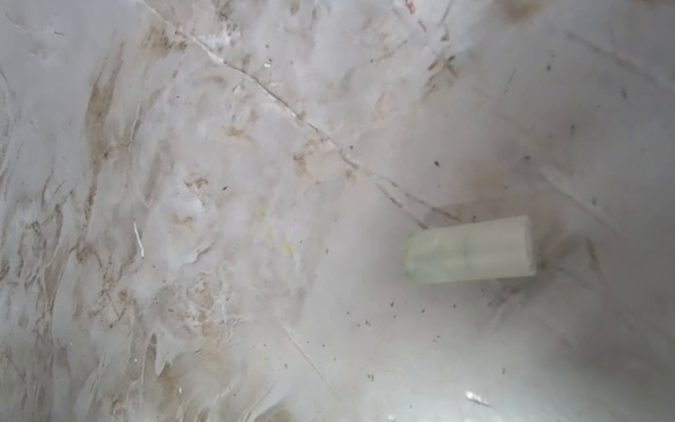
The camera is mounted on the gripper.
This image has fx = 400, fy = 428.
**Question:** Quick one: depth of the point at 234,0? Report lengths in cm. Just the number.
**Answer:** 17.4

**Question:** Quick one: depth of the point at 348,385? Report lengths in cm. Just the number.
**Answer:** 14.9

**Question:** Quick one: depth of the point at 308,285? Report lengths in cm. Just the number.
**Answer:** 15.8

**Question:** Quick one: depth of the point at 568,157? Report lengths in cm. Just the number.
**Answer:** 10.3

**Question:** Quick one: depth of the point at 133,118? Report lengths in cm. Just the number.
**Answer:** 22.3

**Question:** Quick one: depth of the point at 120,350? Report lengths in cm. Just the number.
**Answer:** 24.4

